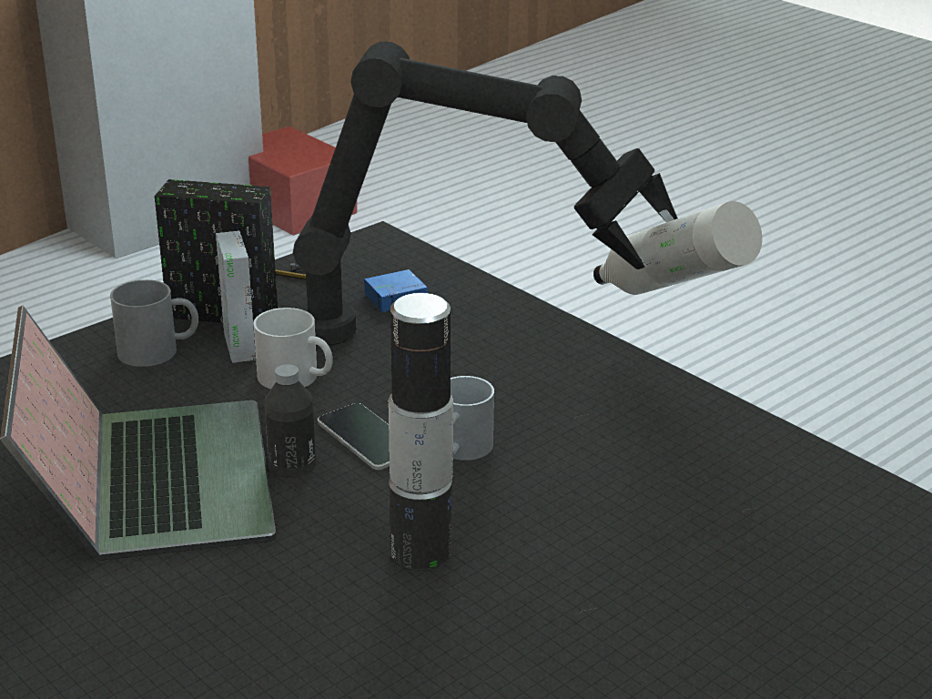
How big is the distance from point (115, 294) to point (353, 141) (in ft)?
1.40

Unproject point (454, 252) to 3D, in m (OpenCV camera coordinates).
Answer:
(-0.036, -0.305, 4.649)

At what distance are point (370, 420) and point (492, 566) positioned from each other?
1.155ft

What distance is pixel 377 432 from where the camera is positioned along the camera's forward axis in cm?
200.5

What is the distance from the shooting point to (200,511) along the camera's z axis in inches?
72.33

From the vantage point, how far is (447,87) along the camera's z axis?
2021mm

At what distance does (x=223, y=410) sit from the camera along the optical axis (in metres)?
2.04

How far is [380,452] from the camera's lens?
1962 mm

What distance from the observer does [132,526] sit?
1810mm

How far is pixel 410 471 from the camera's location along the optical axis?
168.8cm

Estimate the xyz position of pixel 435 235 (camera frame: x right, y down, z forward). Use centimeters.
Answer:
(-9.8, -36.8, 475.9)

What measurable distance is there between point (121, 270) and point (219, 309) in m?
2.35

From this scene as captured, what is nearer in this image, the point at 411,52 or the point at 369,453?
the point at 369,453

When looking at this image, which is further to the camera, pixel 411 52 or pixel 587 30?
pixel 587 30

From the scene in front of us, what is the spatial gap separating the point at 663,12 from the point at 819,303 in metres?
2.91

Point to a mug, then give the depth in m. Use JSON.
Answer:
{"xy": [472, 417], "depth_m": 1.932}

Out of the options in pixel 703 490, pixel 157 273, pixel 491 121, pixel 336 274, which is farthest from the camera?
pixel 491 121

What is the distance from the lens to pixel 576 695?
5.167ft
